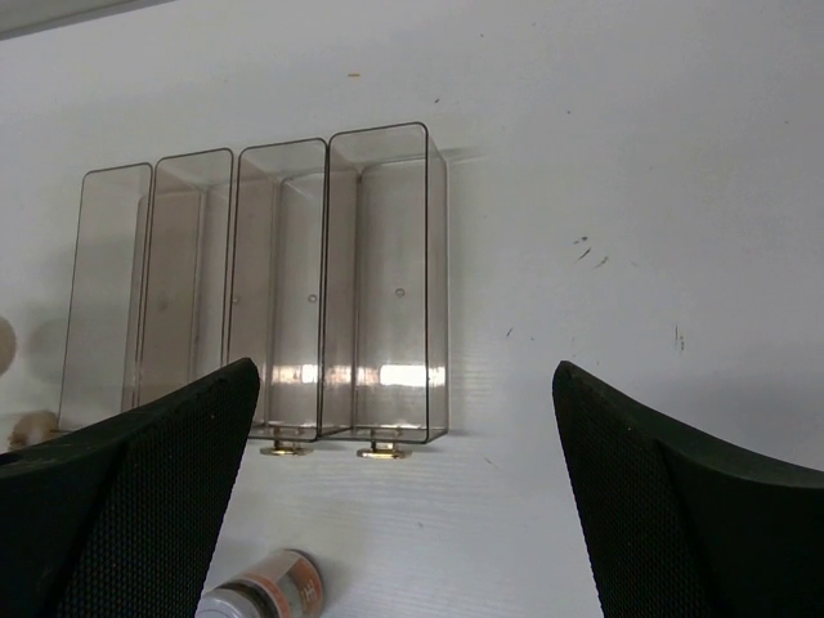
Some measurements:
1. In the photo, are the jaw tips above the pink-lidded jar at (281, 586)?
Yes.
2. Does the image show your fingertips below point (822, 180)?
Yes.
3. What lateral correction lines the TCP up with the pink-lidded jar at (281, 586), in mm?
Probably 94 mm to the left.
